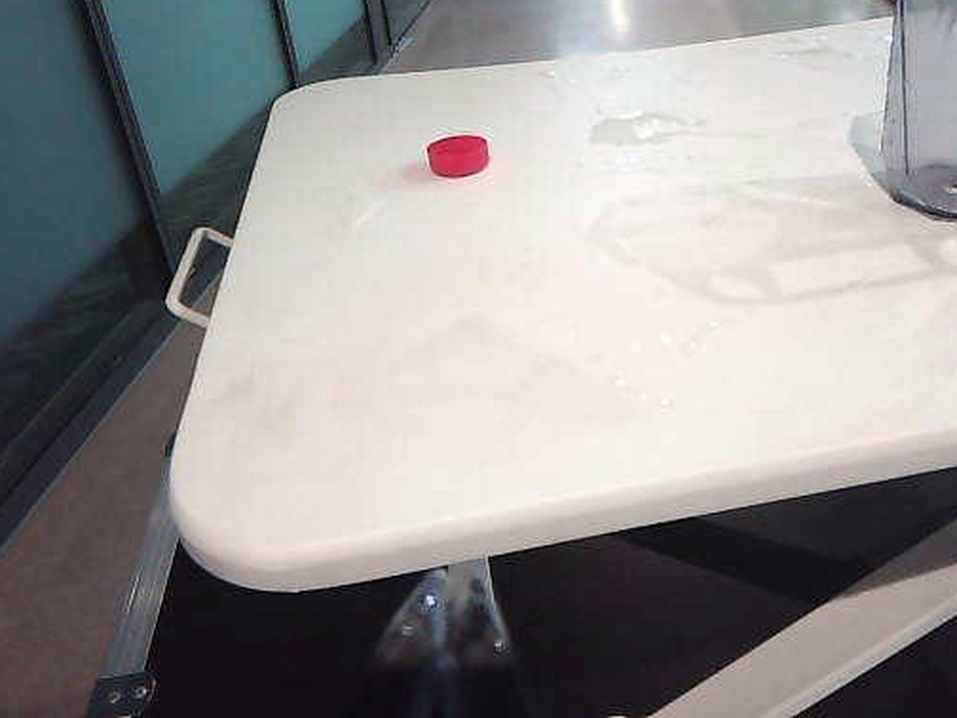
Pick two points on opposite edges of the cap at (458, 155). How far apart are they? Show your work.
Actual span ≈ 3.3 cm
Edges: (428, 155), (490, 155)
Span in pixels = 490 − 428 = 62 px
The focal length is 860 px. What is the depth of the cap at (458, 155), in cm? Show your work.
Depth = focal length × actual span ÷ span in pixels = 860 × 3.3 ÷ 62 = 45.8 cm
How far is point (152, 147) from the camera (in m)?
1.92
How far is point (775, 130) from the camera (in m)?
0.48
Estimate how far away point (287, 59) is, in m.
2.70
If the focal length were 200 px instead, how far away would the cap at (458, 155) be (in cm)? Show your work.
Depth = focal length × actual span ÷ span in pixels = 200 × 3.3 ÷ 62 = 10.6 cm
